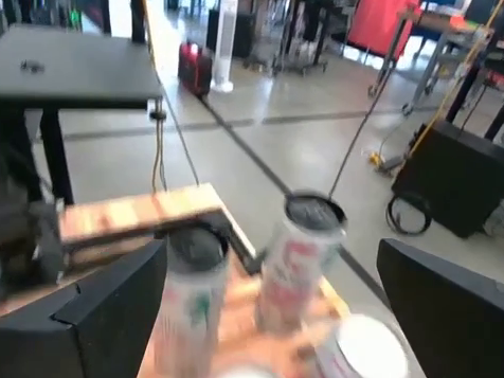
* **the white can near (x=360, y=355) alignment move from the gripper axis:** Right: 6.9 centimeters; down: 13.0 centimeters
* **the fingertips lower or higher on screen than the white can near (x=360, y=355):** Higher
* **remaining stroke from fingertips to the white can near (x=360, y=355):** 8.3 centimeters
